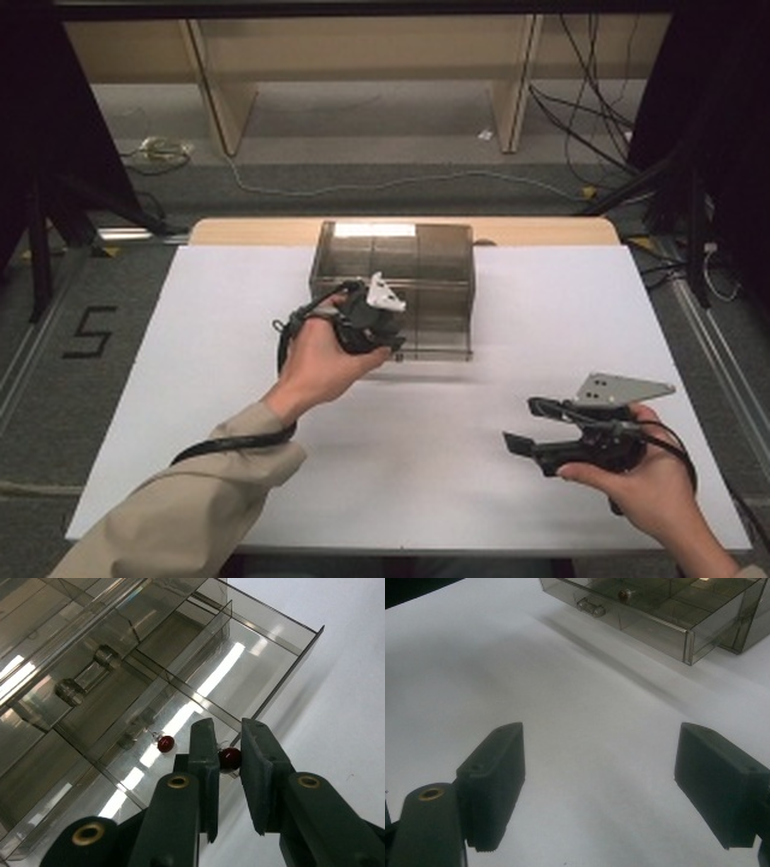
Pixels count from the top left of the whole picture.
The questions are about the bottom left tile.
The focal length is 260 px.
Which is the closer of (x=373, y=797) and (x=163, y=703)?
(x=373, y=797)

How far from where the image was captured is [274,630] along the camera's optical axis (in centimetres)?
17.4

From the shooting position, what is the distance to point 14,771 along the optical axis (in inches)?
8.41

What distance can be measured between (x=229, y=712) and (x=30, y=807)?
16.6cm

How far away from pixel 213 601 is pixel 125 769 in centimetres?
14.5

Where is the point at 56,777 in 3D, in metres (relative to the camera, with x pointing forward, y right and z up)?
(0.207, -0.106, -0.042)

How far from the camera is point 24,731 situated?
0.129 m

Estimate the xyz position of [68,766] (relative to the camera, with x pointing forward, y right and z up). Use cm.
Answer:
(21.0, -9.7, -3.4)

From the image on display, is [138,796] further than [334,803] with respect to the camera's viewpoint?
Yes

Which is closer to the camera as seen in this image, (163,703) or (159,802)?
(159,802)

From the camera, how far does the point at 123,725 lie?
18.1 centimetres

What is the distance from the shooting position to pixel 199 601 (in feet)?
0.694

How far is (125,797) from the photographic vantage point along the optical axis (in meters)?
0.193

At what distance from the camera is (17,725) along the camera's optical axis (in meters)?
0.123

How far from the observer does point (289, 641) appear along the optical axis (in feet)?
0.566

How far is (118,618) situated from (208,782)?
10.0cm

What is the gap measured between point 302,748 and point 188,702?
96 mm
